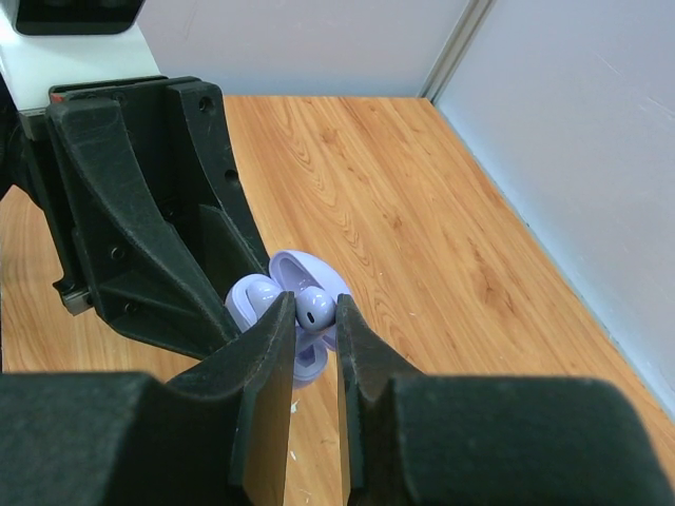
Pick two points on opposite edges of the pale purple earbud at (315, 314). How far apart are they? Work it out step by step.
Real size ≈ 1.5 cm
Edges: (315, 287), (315, 331)
Size in pixels = 331 - 287 = 44 px
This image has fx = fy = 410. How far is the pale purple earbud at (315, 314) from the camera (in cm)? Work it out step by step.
Depth = focal length · real size / size in pixels = 410 · 1.5 / 44 = 14.0 cm
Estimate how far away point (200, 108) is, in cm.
17.7
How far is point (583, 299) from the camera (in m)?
0.635
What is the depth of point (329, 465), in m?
0.379
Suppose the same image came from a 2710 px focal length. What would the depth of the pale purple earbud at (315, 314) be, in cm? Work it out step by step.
Depth = focal length · real size / size in pixels = 2710 · 1.5 / 44 = 92.4 cm
